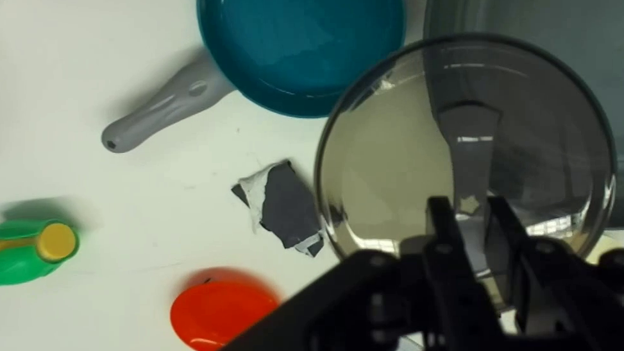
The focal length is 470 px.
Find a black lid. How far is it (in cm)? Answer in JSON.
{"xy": [420, 147], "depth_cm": 17.5}
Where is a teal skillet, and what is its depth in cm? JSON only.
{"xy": [303, 20], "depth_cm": 28.1}
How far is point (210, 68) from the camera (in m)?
0.287
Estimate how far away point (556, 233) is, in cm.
17.9
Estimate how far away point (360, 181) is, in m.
0.180
